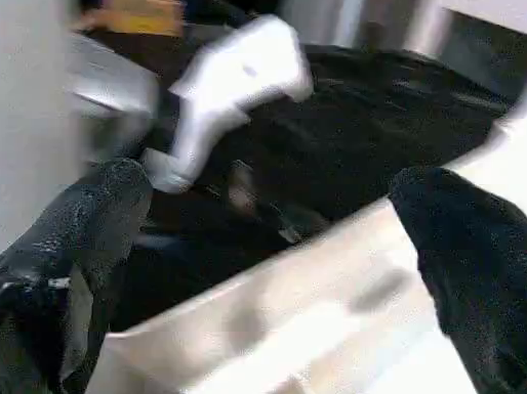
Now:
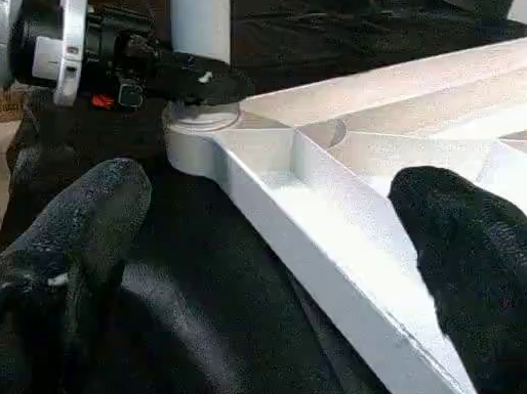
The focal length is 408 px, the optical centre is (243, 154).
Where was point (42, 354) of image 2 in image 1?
on the gripper
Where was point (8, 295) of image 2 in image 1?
on the gripper
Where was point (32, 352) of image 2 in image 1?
on the gripper
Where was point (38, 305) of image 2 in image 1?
on the gripper
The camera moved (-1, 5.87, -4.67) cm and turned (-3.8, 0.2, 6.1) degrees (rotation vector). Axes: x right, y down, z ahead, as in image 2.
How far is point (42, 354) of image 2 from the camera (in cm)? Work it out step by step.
In image 1: it moves with the camera, so can't triangulate
Estimated depth ≈ 6.4 cm
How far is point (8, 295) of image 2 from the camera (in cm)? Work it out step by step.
In image 1: it moves with the camera, so can't triangulate
Estimated depth ≈ 6.0 cm
